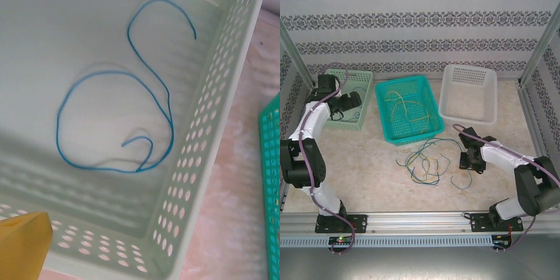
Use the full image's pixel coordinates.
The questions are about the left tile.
Prompt: would 0.2 m of forward travel leave the gripper short of the pale green perforated basket located at (202, 146)
Return a boolean.
Response: False

Prompt: You're trying to reach the pale green perforated basket located at (202, 146). Move left or right?
Response: right

